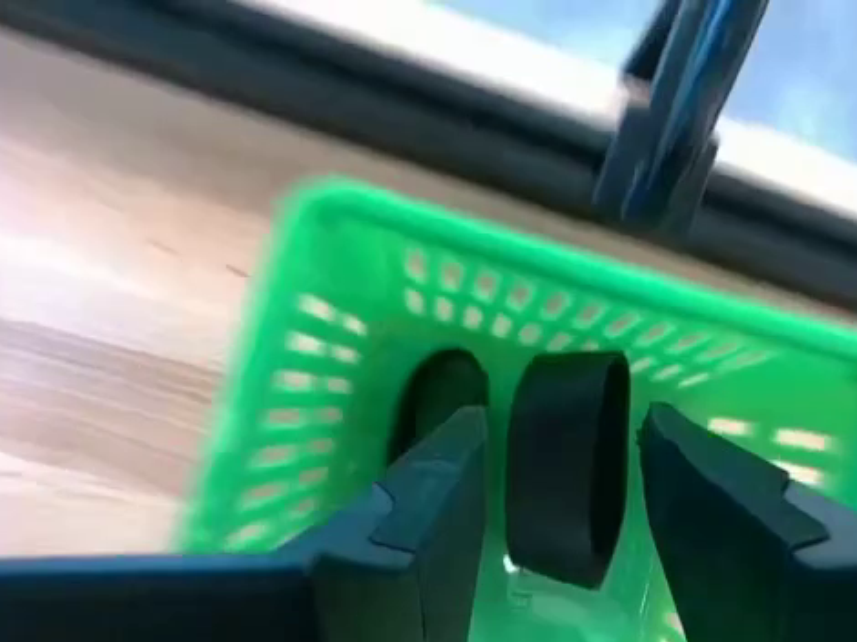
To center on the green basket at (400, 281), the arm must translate left.
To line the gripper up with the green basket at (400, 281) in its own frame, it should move 3.4 cm to the left and 2.2 cm up.
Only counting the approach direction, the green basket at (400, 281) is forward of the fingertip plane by 2.3 cm.
